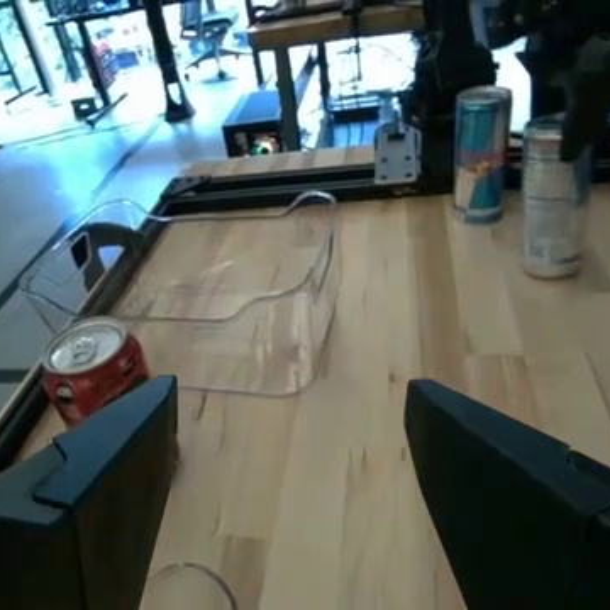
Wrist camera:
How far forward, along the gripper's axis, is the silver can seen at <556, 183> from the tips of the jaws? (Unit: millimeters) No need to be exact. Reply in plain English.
366 millimeters ahead.

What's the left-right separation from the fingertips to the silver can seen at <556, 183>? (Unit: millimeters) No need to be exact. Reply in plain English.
It comes to 248 millimeters right.

